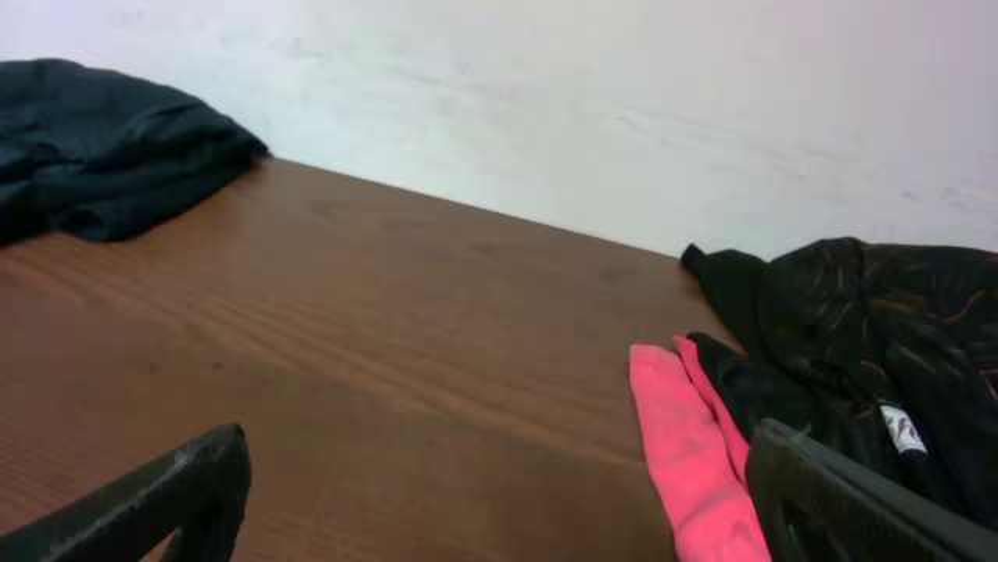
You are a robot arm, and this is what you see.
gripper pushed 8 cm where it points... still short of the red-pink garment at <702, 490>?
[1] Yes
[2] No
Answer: [1]
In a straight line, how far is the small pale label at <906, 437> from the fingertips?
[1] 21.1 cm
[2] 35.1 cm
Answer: [2]
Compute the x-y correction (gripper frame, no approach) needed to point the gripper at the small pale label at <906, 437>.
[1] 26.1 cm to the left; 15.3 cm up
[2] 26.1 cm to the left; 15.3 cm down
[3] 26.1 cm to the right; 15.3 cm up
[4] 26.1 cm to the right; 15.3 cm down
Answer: [4]
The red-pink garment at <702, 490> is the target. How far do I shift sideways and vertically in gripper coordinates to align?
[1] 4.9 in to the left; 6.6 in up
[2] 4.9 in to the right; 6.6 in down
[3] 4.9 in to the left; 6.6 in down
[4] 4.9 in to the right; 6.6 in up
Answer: [2]
